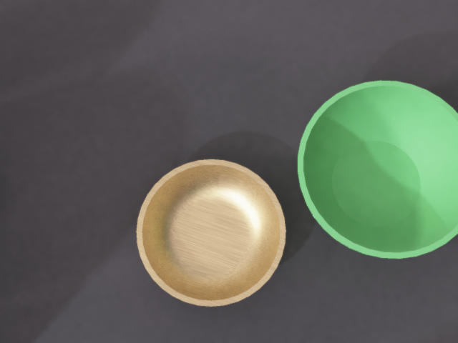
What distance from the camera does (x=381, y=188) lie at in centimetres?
42.5

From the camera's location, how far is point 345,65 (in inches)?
17.65

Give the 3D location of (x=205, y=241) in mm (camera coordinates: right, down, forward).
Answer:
(-13, 39, 416)

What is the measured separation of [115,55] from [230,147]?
8.9 centimetres

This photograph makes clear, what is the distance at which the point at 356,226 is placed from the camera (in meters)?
0.415

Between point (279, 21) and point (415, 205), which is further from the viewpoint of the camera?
point (279, 21)

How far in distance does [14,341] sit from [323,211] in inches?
7.11

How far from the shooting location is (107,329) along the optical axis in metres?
0.407

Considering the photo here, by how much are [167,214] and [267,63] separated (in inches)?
4.31

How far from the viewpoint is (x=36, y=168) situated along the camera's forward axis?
430mm

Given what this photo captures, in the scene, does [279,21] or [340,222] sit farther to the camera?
[279,21]

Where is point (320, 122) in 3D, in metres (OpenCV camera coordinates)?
(0.050, -0.026, 0.407)

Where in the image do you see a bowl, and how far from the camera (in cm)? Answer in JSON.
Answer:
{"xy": [211, 232], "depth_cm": 41.7}

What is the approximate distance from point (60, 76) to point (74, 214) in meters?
0.084

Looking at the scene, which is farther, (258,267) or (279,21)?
(279,21)

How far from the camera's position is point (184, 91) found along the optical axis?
44.3 centimetres

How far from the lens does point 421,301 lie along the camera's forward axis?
41.3 centimetres

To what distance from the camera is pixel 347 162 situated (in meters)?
0.429
